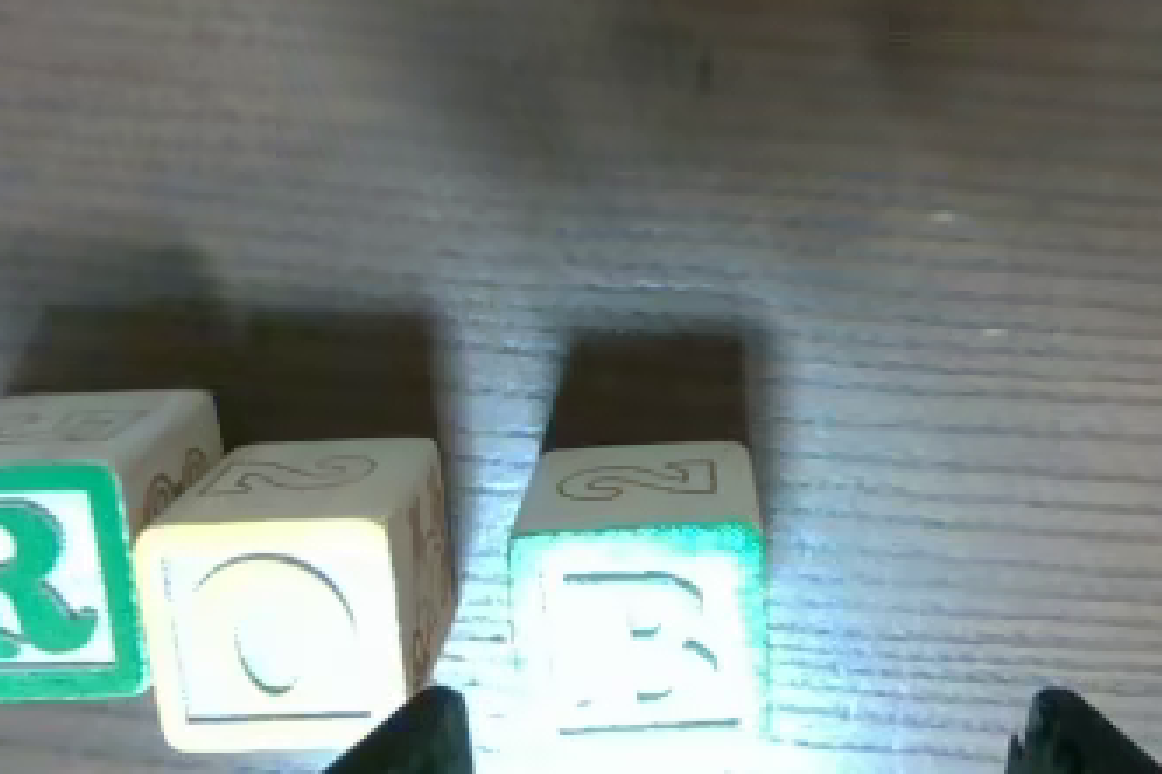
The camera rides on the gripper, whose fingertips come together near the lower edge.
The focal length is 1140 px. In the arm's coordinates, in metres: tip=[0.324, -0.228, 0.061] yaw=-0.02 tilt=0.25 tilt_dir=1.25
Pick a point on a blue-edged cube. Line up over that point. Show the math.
Blue-edged cube: pixel (635, 551)
Where the gripper would land: (700, 573)
Offset right in the picture ≈ -0.008 m
Offset up in the picture ≈ 0.003 m
Picture right, in the arm's axes = (cos(yaw), sin(yaw)) = (cos(-0.02), sin(-0.02)) = (1.000, -0.020)
Picture up, in the arm's axes = (-sin(yaw), cos(yaw)) = (0.020, 1.000)
Move = offset right * picture right + offset up * picture up = -0.008 * (1.000, -0.020) + 0.003 * (0.020, 1.000) = (-0.008, 0.003) m
Target = tip + move = (0.324, -0.228) + (-0.008, 0.003) = (0.316, -0.225) m
Distance to move = sqrt((-0.008)^2 + 0.003^2) = 0.009 m
Lined up before the move (within 0.02 m)? 0.009 < 0.02, so yes
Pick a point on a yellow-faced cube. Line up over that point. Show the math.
Yellow-faced cube: pixel (292, 562)
Where the gripper would land: (700, 573)
Offset right in the picture ≈ -0.047 m
Offset up in the picture ≈ 0.002 m
Picture right, in the arm's axes = (cos(yaw), sin(yaw)) = (cos(-0.02), sin(-0.02)) = (1.000, -0.020)
Picture up, in the arm's axes = (-sin(yaw), cos(yaw)) = (0.020, 1.000)
Move = offset right * picture right + offset up * picture up = -0.047 * (1.000, -0.020) + 0.002 * (0.020, 1.000) = (-0.047, 0.003) m
Target = tip + move = (0.324, -0.228) + (-0.047, 0.003) = (0.277, -0.225) m
Distance to move = sqrt((-0.047)^2 + 0.003^2) = 0.047 m
Lined up before the move (within 0.02 m)? 0.047 >= 0.02, so no
